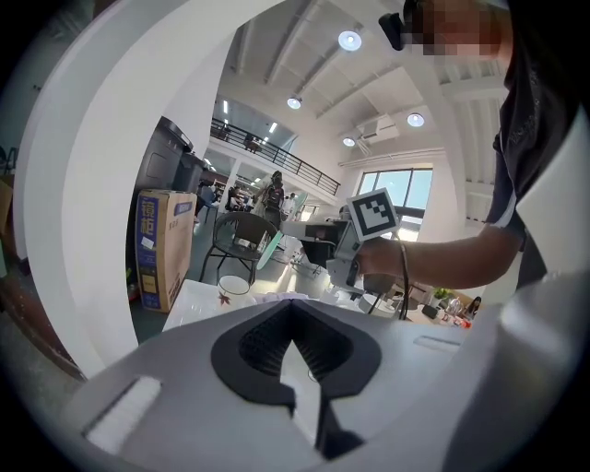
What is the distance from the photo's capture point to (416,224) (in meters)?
3.993

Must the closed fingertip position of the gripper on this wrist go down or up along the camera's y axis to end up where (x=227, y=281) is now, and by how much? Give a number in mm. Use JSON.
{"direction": "down", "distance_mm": 64}

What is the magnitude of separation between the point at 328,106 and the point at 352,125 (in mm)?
1392

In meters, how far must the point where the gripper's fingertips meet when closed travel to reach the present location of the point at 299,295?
0.330

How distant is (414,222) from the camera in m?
4.067

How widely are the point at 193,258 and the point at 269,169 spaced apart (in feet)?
17.830

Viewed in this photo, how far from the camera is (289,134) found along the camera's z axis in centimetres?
573.3

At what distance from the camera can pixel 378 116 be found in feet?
11.698

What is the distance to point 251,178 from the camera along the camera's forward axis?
5.886 metres

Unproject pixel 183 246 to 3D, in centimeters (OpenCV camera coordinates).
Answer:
(-82.2, 9.5, 89.1)

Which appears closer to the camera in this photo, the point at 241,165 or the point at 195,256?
the point at 195,256

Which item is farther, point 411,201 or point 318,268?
point 411,201

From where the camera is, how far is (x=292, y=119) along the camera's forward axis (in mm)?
5113

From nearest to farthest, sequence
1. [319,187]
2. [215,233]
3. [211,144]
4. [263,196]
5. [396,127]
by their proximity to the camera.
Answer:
[215,233], [263,196], [396,127], [211,144], [319,187]

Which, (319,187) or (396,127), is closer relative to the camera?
(396,127)

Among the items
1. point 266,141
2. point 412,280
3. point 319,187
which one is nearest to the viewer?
point 412,280

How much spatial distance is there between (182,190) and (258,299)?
138.4 centimetres

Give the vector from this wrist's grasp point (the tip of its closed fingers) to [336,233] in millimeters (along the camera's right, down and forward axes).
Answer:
(60, -54, 100)

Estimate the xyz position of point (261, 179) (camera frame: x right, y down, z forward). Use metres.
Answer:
(-1.450, -2.502, 6.030)

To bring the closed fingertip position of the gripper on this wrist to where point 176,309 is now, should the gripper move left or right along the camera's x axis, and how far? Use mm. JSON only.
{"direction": "left", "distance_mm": 267}

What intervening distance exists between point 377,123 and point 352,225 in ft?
20.188

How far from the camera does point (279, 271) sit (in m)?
2.123

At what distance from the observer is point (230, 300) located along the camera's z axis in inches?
11.11

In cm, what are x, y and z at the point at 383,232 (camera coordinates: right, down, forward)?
(12.4, -0.2, 17.1)

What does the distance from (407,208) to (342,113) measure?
476.3 cm

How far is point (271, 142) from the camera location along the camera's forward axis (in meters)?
5.798

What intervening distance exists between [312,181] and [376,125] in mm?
3824
